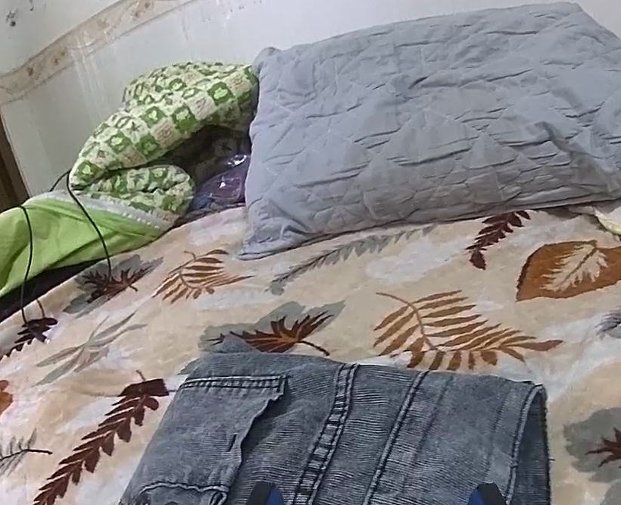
distance from camera to pixel (61,44) - 109cm
greater camera distance (pixel (34,469), pixel (32,61)) - pixel (32,61)
pixel (597,88) distance from lens - 49cm
farther item, pixel (401,116) vs pixel (432,6) - pixel (432,6)
measured depth of pixel (254,224) - 67cm
